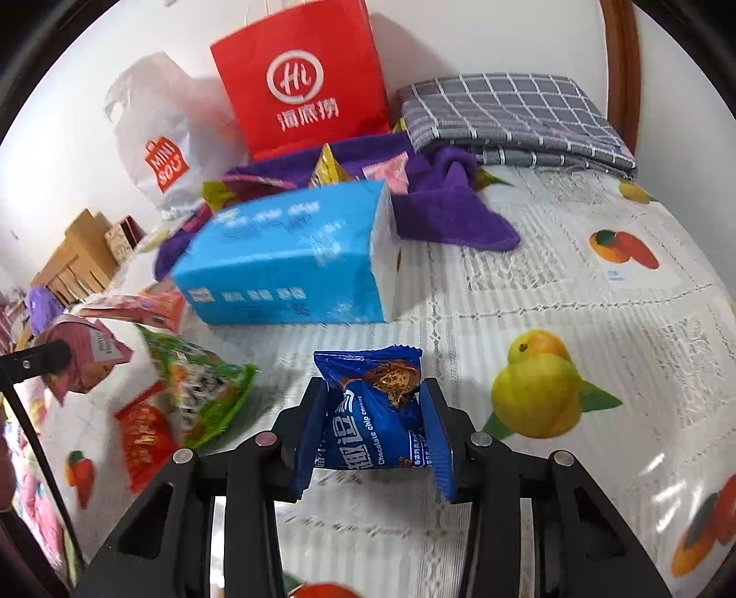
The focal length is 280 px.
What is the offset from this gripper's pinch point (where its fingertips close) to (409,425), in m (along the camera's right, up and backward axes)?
(0.013, -0.008, 0.024)

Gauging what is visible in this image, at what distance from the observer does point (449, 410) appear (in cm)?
9.2

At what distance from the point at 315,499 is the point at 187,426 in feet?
0.27

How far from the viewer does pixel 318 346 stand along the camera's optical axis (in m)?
0.17

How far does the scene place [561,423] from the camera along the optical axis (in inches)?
4.34

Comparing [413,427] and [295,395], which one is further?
[295,395]

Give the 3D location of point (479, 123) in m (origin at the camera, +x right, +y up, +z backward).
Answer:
(0.128, 0.232, -0.272)

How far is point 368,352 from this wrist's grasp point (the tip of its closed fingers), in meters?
0.02

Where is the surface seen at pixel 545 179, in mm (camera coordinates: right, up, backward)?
(204, 158, -264)

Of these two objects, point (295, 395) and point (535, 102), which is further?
point (535, 102)

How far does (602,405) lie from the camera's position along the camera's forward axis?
0.11m

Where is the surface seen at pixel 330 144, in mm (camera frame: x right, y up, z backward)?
(-63, 247, -360)

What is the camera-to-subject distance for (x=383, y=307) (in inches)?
6.56

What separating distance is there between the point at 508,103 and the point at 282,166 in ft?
1.23

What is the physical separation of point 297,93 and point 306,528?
47.0 centimetres

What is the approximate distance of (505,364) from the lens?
0.460 ft

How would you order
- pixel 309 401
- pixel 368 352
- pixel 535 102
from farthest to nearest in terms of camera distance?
pixel 535 102, pixel 368 352, pixel 309 401

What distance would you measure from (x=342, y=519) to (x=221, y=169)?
1.660ft

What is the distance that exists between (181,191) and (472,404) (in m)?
0.54

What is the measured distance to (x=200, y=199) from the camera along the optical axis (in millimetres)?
425

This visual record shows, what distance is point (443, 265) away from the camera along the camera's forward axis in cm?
20.0

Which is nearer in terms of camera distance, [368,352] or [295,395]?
[368,352]

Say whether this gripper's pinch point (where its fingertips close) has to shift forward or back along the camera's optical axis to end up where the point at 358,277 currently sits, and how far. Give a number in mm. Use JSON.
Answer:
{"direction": "forward", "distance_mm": 21}

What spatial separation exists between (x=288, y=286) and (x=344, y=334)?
45mm

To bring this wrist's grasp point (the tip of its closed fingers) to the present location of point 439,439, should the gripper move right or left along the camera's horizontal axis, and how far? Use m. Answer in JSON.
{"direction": "right", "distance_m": 0.020}

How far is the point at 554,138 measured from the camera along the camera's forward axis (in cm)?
24.5

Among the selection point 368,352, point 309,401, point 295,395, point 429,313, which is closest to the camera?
point 309,401
